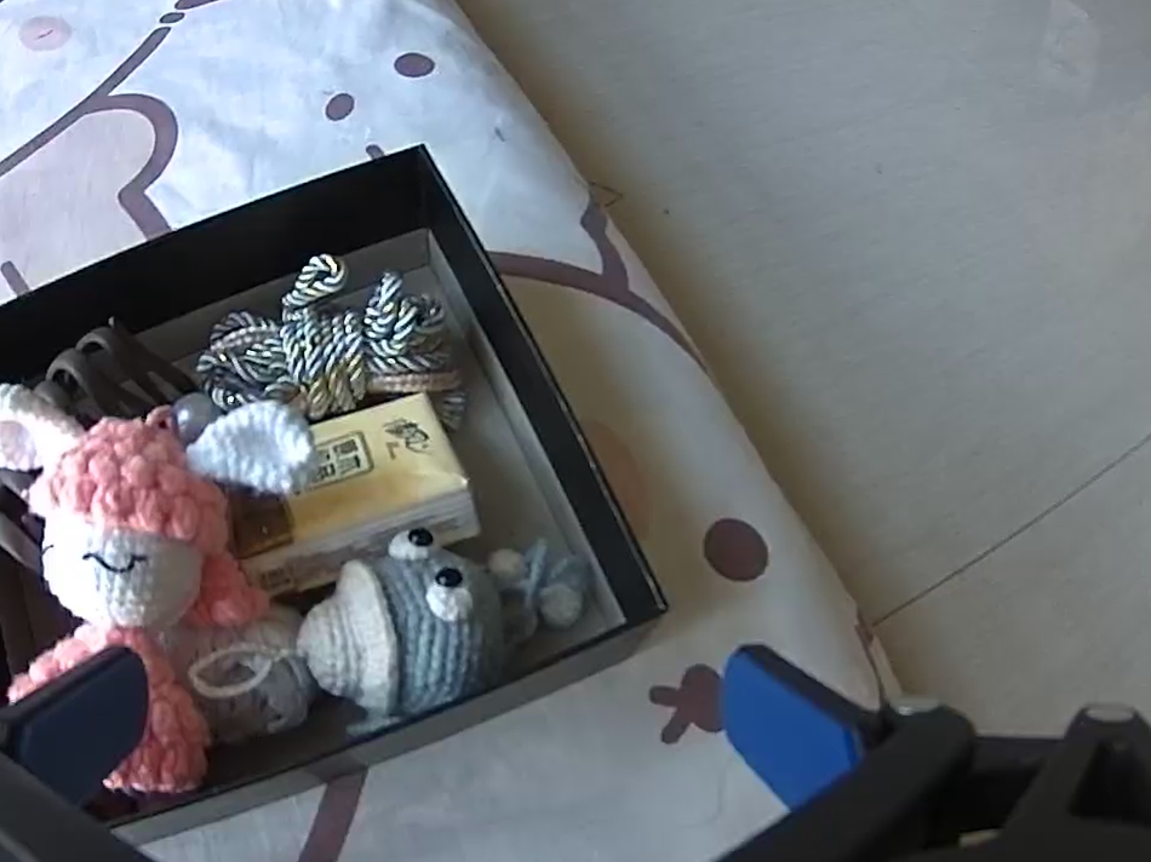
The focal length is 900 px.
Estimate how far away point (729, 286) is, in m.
0.540
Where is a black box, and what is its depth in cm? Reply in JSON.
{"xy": [387, 212], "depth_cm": 31.0}
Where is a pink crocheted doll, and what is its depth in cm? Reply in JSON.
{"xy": [137, 556], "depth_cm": 21.7}
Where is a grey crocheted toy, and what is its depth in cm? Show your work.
Position in the image: (421, 627)
Edge pixels: (399, 534), (486, 688)
Size in pixels = √((486 - 399)² + (688 - 534)²) = 177 px
Actual size ≈ 5.0 cm
Depth = focal length × actual size / size in pixels = 900 × 5.0 / 177 = 25.4 cm
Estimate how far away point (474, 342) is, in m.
0.313
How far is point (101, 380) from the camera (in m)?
0.272
